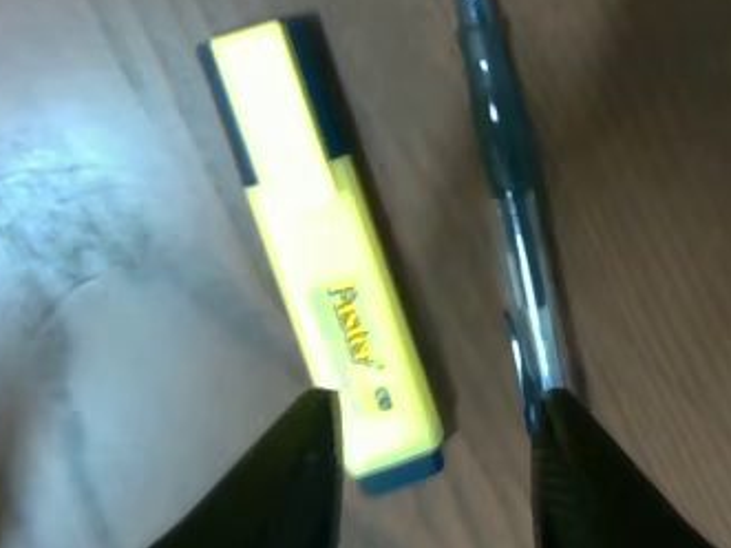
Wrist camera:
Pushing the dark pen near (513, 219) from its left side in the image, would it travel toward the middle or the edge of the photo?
the edge
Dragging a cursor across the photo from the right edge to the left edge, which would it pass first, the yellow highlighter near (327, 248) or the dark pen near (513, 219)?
the dark pen
